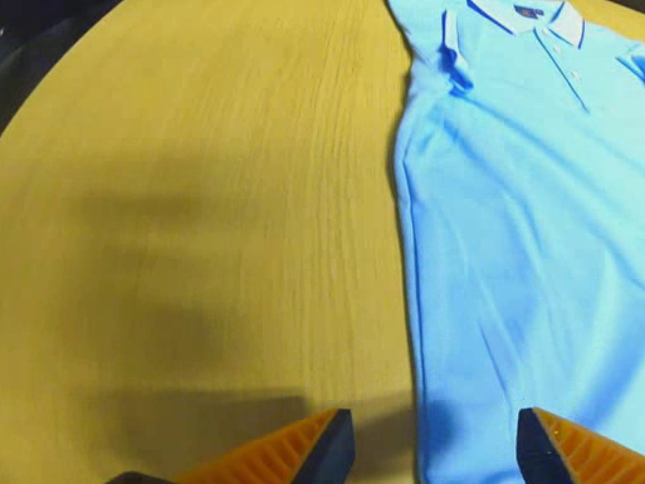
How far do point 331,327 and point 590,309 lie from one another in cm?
14.1

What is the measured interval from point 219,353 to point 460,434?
0.118 meters

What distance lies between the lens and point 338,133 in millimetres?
253

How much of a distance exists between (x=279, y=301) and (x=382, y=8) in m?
0.352

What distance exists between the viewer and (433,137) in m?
0.249

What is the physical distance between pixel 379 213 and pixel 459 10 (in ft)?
1.058

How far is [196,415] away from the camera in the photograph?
0.168 meters

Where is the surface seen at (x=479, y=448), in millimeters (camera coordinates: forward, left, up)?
(154, -64, -108)

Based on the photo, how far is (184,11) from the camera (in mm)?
366

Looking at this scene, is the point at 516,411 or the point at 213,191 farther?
the point at 213,191

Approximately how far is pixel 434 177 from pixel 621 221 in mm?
133

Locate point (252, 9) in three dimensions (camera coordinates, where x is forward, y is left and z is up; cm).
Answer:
(36.1, 9.7, 26.9)

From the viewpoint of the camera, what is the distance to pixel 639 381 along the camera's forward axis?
159mm

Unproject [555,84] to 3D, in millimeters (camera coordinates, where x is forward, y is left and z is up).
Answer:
(294, -196, 163)

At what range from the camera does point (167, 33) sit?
34.1cm

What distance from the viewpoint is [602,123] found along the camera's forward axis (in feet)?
0.880

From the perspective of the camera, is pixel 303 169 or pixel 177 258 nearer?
pixel 177 258

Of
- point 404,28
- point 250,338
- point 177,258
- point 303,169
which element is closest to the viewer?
point 250,338

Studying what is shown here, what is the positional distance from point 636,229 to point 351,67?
253 mm

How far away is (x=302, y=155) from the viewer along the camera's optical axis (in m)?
0.244

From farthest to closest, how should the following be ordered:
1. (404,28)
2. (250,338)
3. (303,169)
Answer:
1. (404,28)
2. (303,169)
3. (250,338)

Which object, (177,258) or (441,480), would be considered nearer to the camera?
(441,480)

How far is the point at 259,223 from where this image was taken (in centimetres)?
22.0
